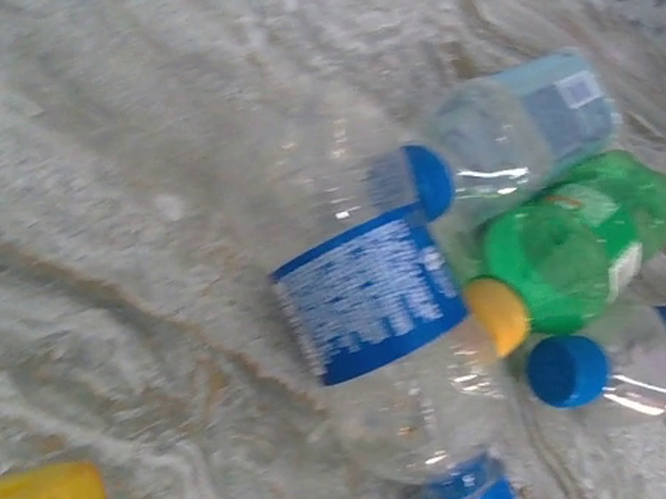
Hey, the gripper's getting a bit close to the green bottle near x=563, y=253 — which way should it scoot sideways to back off? Left
Is the gripper misaligned with the blue-labelled bottle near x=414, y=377 by more than 2 cm? Yes
For the blue label near x=371, y=295 to reach the location of the green bottle near x=563, y=253, what distances along the camera's left/right, up/down and forward/back are needed? Right by 7.7 cm / up by 1.5 cm / forward by 6.3 cm
